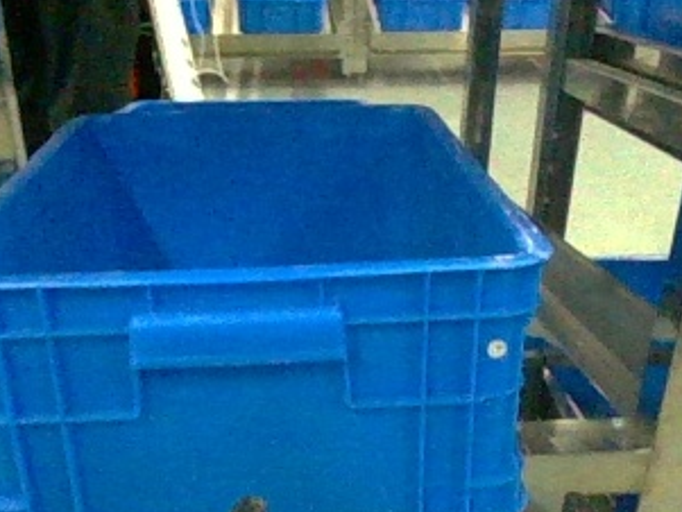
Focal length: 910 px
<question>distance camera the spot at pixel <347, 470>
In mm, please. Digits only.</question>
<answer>494</answer>
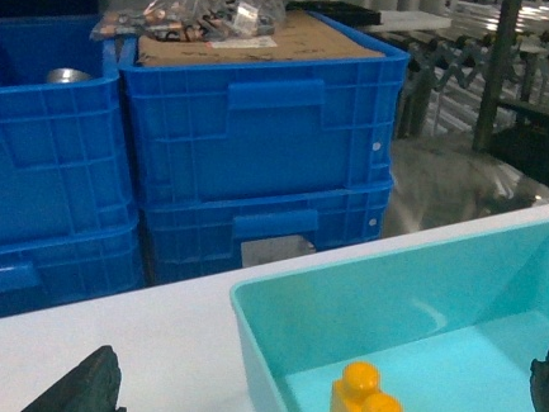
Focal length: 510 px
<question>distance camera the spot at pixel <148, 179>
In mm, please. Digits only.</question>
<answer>582</answer>
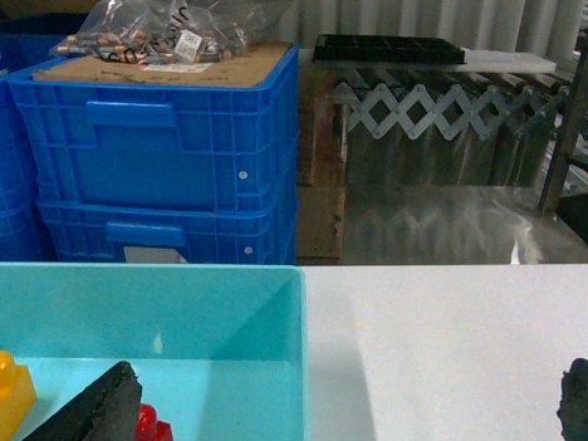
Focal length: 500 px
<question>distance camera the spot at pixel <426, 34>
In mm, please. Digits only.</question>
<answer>2042</answer>
